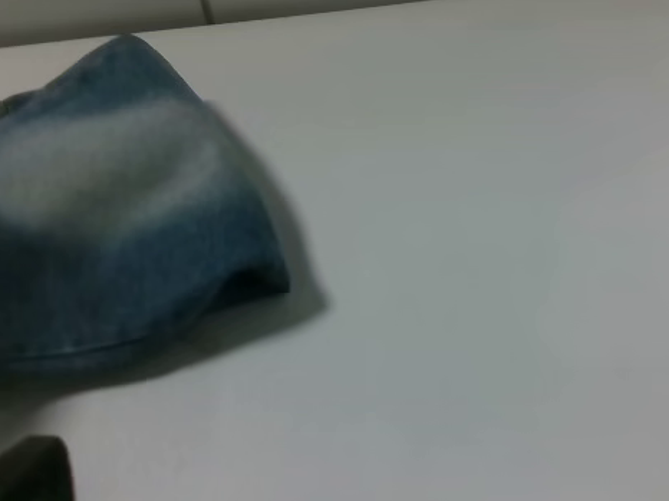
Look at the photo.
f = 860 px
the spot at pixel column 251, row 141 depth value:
58 centimetres.
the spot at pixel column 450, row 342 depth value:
45 centimetres.
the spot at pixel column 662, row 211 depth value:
49 centimetres.
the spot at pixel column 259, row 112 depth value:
60 centimetres.
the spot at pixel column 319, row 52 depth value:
65 centimetres.
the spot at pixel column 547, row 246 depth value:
48 centimetres.
